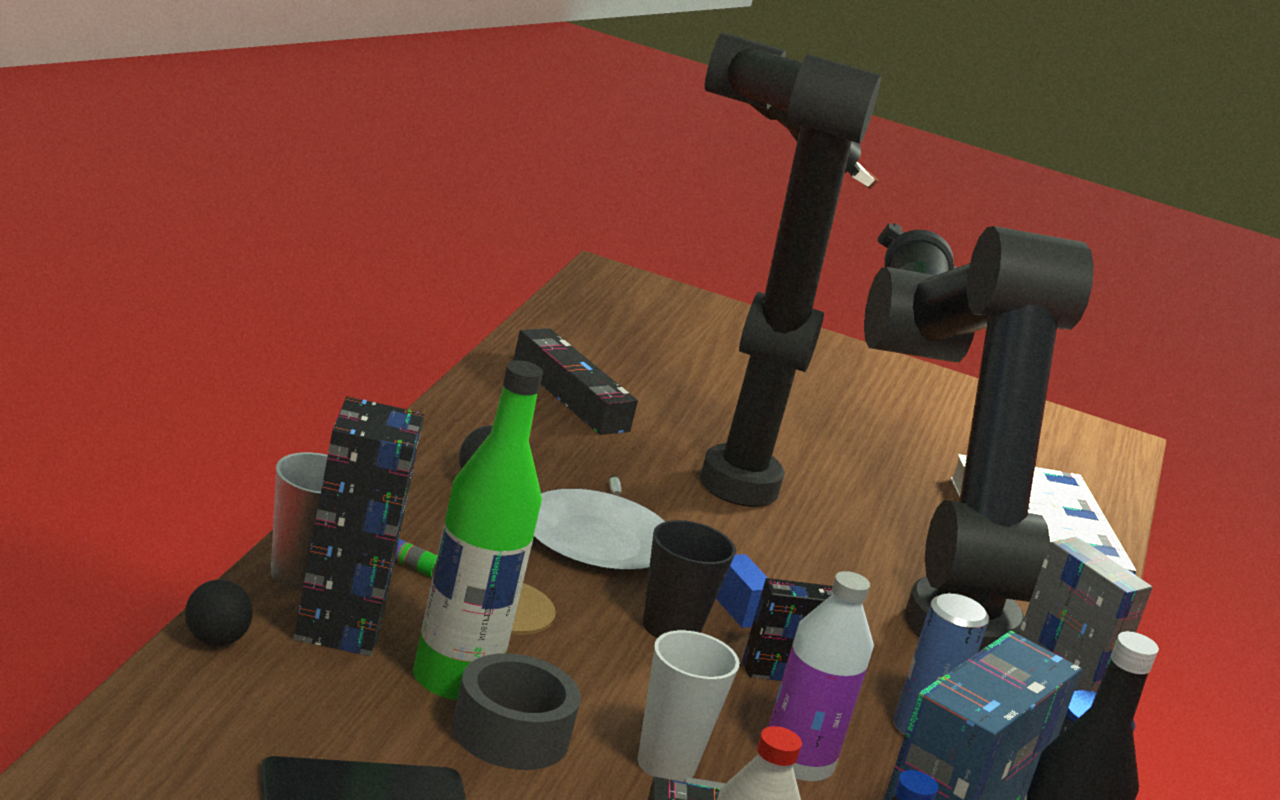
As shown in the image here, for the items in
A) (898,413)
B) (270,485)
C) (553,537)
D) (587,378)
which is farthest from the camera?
(270,485)

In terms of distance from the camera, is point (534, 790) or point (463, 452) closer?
point (534, 790)

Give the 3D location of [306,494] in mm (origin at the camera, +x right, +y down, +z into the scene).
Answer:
(-294, 83, 1892)

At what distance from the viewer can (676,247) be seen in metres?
5.069

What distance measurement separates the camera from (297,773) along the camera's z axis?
1.683 m

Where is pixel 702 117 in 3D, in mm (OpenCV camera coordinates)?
(177, -802, 6086)

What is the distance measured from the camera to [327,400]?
391.7cm

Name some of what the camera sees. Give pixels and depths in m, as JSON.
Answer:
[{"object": "plate", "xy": [597, 528], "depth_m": 2.173}, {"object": "cup", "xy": [684, 575], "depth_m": 1.968}]

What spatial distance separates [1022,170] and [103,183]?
112.87 inches

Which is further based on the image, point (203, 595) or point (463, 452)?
point (463, 452)

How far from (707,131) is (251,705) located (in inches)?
171.47

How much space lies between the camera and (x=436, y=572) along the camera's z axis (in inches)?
71.58

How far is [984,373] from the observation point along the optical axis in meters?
2.108

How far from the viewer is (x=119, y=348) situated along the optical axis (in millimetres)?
3917

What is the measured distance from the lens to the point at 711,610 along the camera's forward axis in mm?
2082

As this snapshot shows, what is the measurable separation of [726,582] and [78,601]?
4.562ft

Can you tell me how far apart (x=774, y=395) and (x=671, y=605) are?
358 mm

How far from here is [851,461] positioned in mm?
2470
